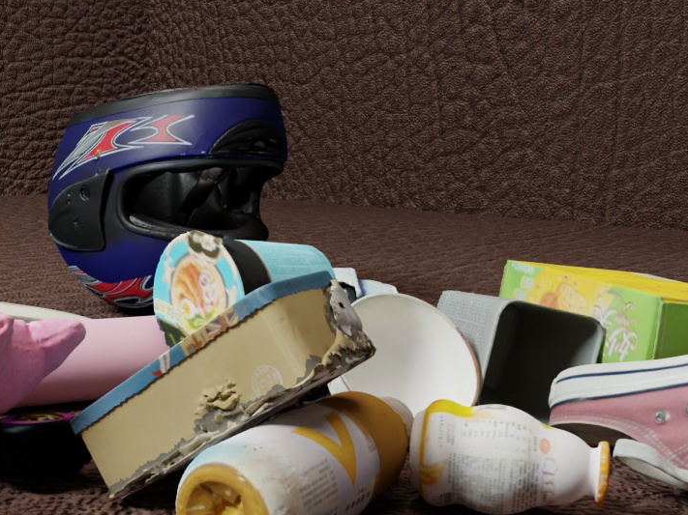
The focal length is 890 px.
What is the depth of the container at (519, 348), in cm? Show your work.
Edge pixels: (437, 304), (602, 344)
Real span ≈ 13.5 cm
Span in pixels = sqrt((602 - 437)^2 + (344 - 304)^2) = 170 px
Depth = focal length * real span / span in pixels = 890 * 13.5 / 170 = 70.7 cm
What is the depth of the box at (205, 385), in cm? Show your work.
Edge pixels: (91, 454), (350, 302)
Real span ≈ 17.3 cm
Span in pixels = sqrt((350 - 91)^2 + (454 - 302)^2) = 300 px
Depth = focal length * real span / span in pixels = 890 * 17.3 / 300 = 51.3 cm
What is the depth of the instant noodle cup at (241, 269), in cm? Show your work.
Edge pixels: (157, 320), (321, 251)
Real span ≈ 14.0 cm
Span in pixels = sqrt((321 - 157)^2 + (320 - 251)^2) = 178 px
Depth = focal length * real span / span in pixels = 890 * 14.0 / 178 = 70.0 cm
